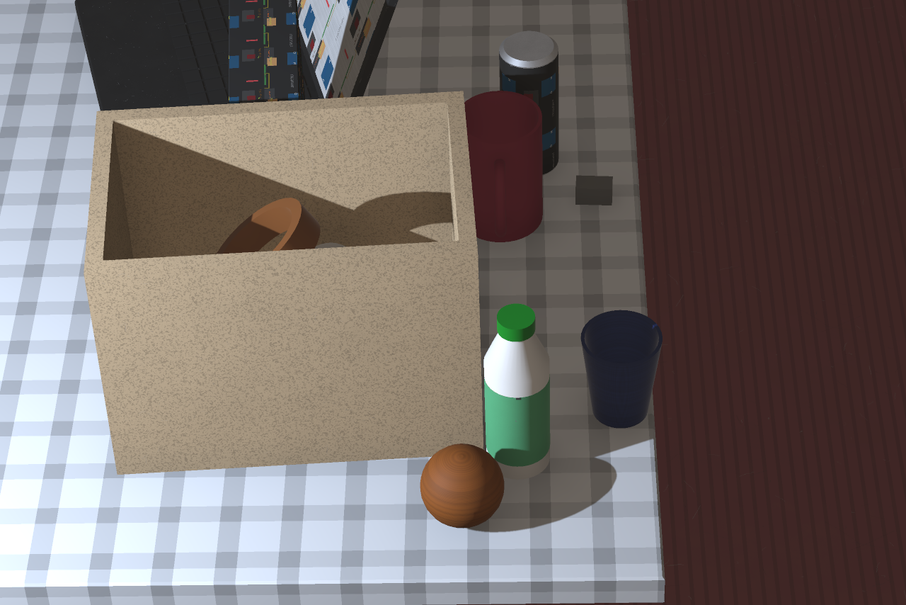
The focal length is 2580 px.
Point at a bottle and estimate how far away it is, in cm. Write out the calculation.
Location: (517, 395)
Opposite edges: (485, 391), (549, 391)
Span in pixels = 549 - 485 = 64 px
True span ≈ 5.1 cm
Distance from the camera = focal length * true span / span in pixels = 2580 * 5.1 / 64 = 205.6 cm
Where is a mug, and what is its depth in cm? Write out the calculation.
Location: (505, 164)
Opposite edges: (501, 91), (515, 240)
Span in pixels = sqrt((515 - 501)^2 + (240 - 91)^2) = 150 px
True span ≈ 13.4 cm
Distance from the camera = focal length * true span / span in pixels = 2580 * 13.4 / 150 = 230.5 cm
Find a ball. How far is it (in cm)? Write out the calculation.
Location: (462, 485)
Opposite edges: (443, 448), (480, 523)
Span in pixels = sqrt((480 - 443)^2 + (523 - 448)^2) = 84 px
True span ≈ 6.5 cm
Distance from the camera = focal length * true span / span in pixels = 2580 * 6.5 / 84 = 199.6 cm
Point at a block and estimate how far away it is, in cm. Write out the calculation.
Location: (594, 190)
Opposite edges: (575, 190), (611, 190)
Span in pixels = 611 - 575 = 36 px
True span ≈ 3.3 cm
Distance from the camera = focal length * true span / span in pixels = 2580 * 3.3 / 36 = 236.5 cm
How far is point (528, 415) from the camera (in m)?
2.046
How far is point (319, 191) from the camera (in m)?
2.161
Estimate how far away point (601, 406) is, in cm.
212.0
